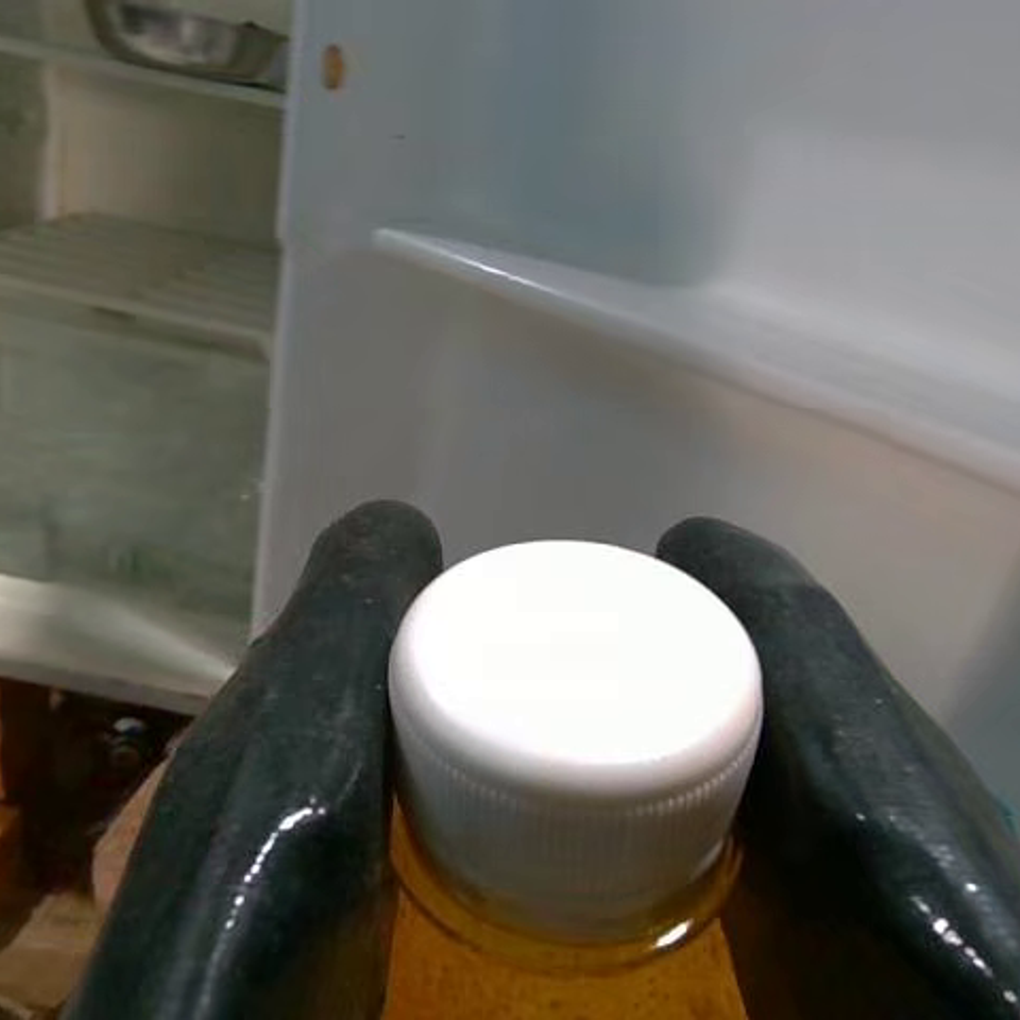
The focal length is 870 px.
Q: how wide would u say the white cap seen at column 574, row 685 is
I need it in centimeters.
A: 2.6 centimeters.
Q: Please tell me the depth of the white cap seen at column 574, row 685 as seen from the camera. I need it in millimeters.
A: 62 millimeters.
